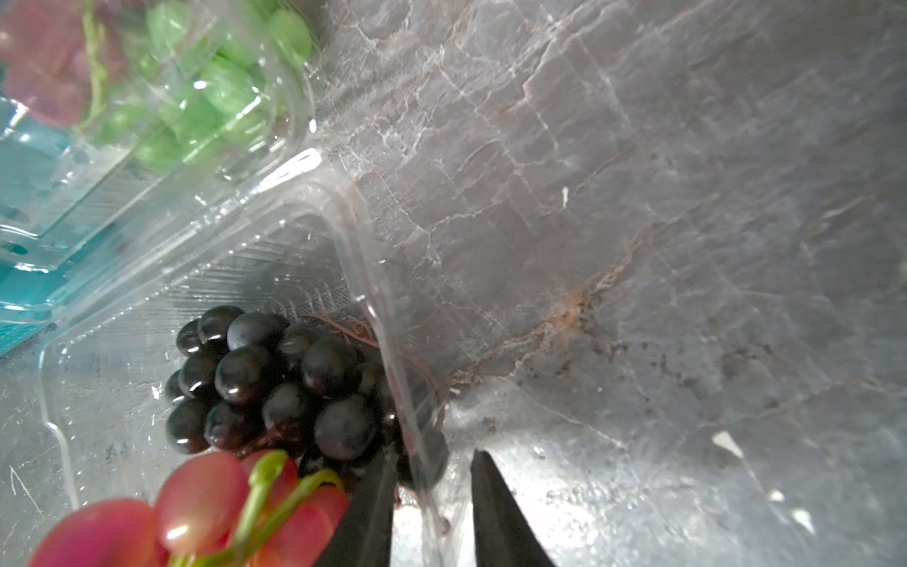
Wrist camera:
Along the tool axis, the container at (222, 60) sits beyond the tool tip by 77 mm.
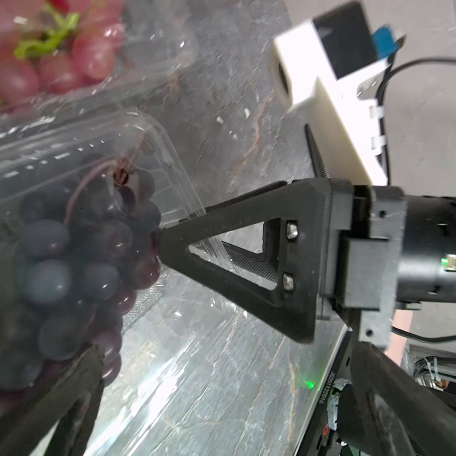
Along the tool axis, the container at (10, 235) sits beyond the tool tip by 58 mm.
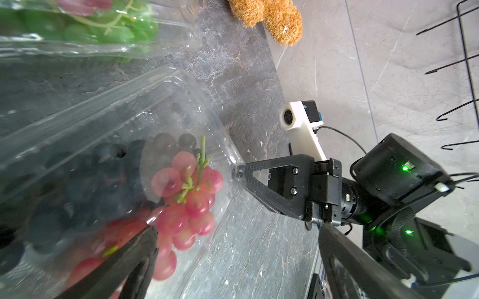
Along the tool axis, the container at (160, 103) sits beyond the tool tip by 124 mm.
